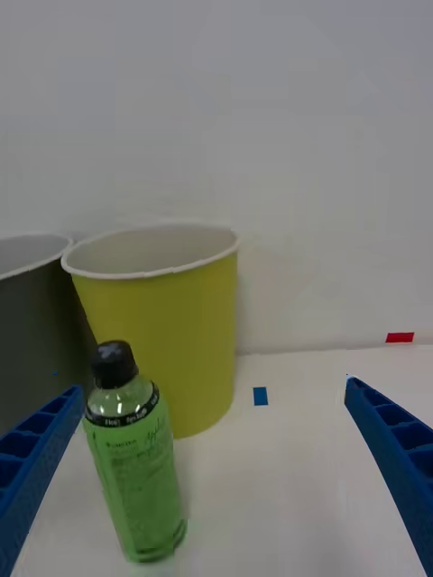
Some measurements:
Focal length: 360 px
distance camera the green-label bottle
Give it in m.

0.258m or so.

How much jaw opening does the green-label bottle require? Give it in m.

It's about 0.061m across.

